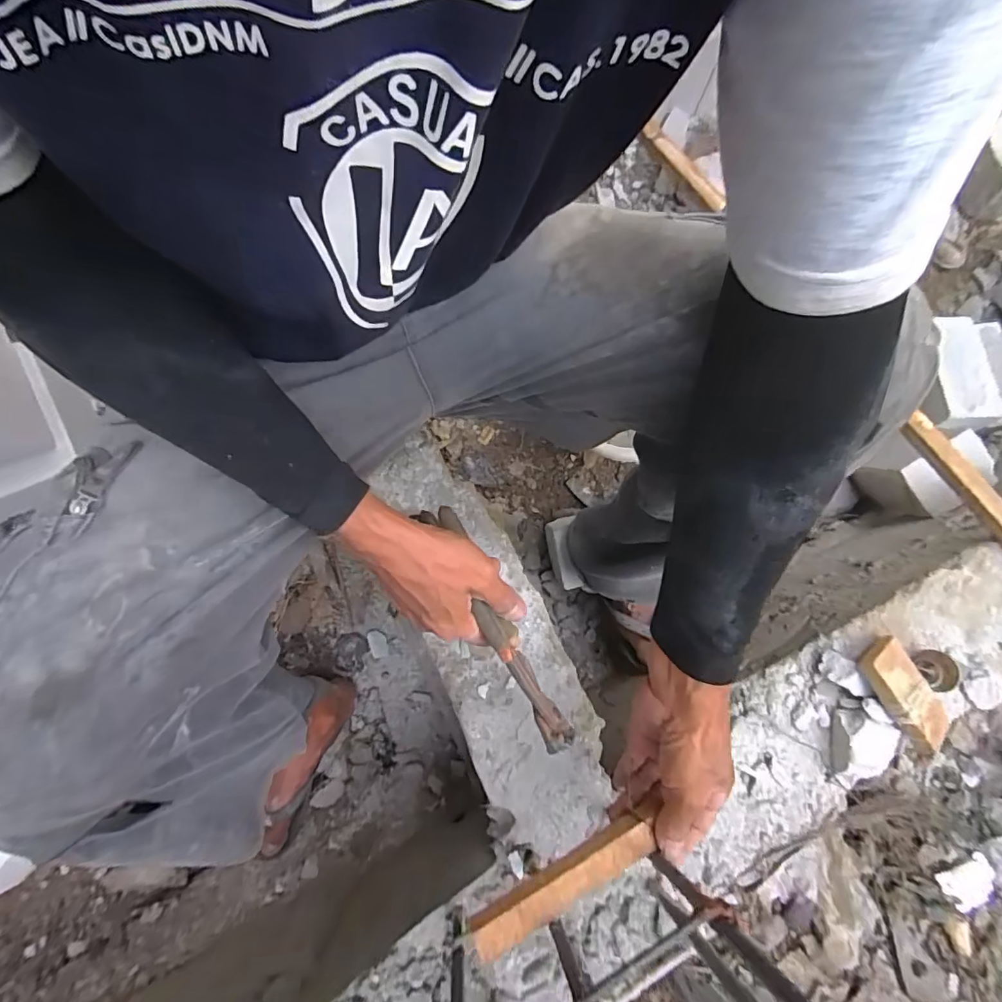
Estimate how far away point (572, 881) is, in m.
0.37
